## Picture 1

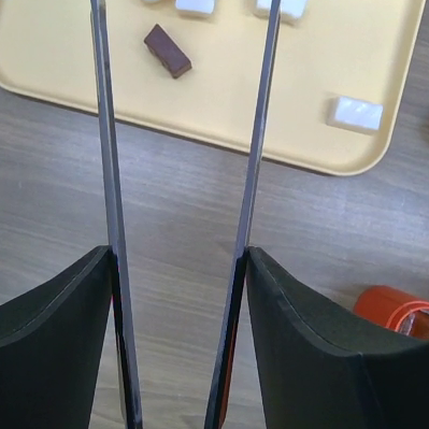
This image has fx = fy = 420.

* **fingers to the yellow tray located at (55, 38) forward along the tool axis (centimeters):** 21.3
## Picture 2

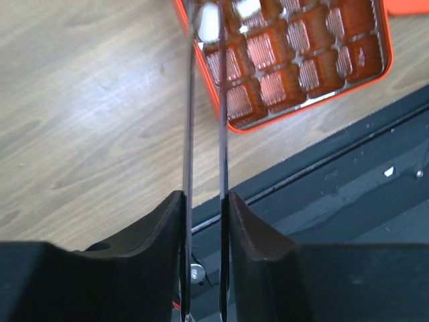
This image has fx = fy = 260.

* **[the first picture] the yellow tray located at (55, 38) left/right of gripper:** left
